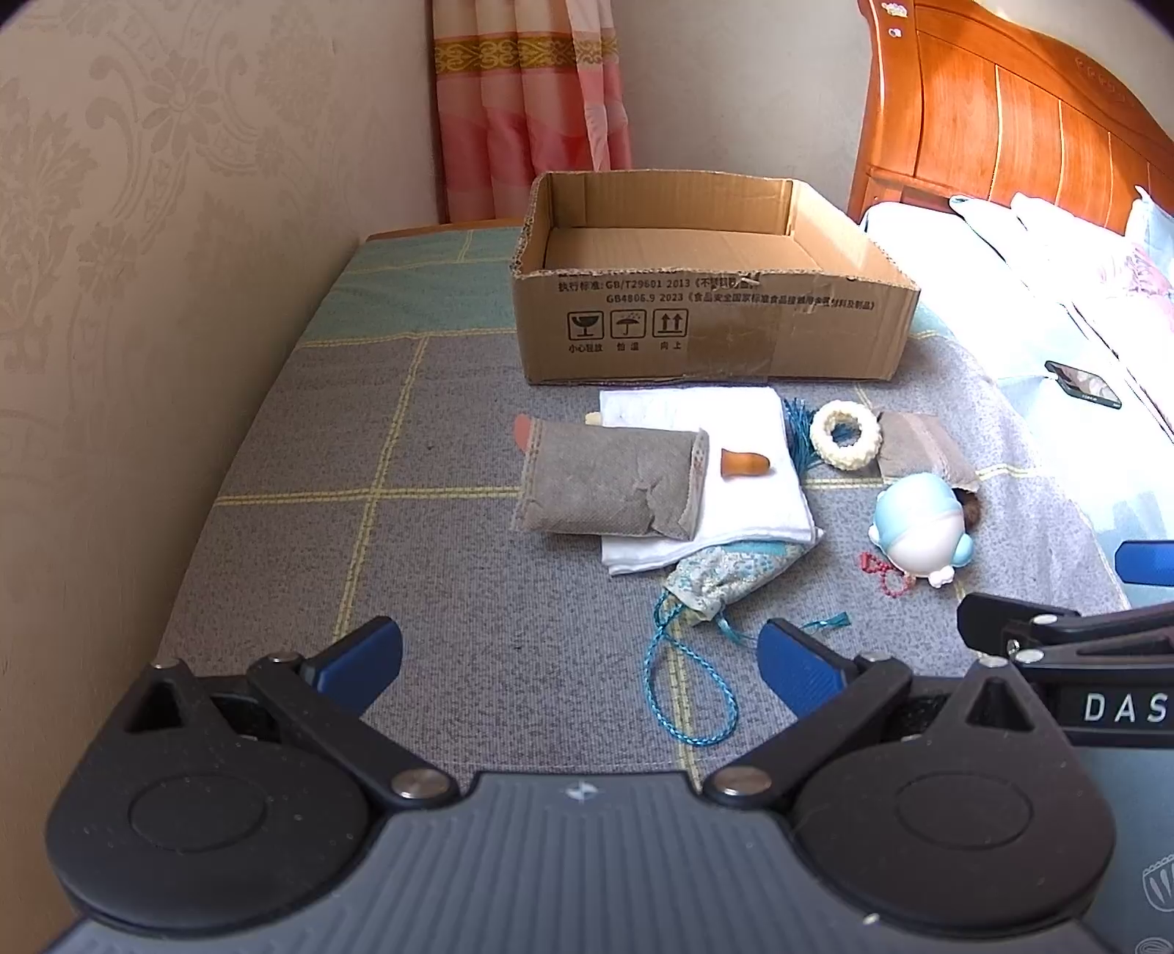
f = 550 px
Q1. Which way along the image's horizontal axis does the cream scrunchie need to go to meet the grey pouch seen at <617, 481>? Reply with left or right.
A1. left

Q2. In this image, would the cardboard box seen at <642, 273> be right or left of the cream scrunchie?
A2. left

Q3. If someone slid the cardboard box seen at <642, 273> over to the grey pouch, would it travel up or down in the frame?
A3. down

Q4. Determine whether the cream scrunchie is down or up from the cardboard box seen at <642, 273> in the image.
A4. down

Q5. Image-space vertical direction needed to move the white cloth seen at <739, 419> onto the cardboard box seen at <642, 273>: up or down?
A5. up

